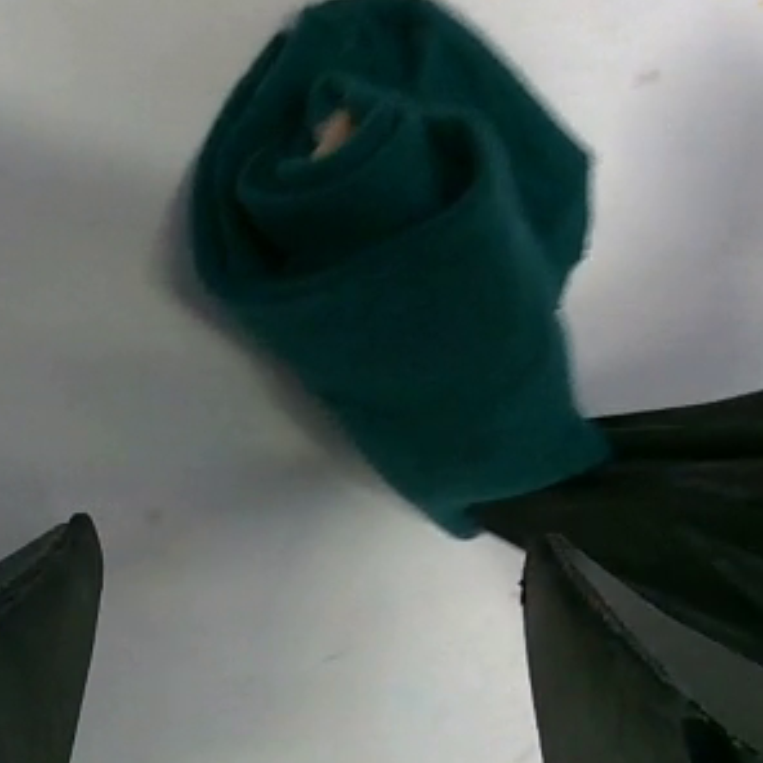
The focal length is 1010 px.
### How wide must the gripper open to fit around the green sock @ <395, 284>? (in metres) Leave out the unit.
0.081

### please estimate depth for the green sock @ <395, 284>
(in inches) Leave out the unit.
6.1

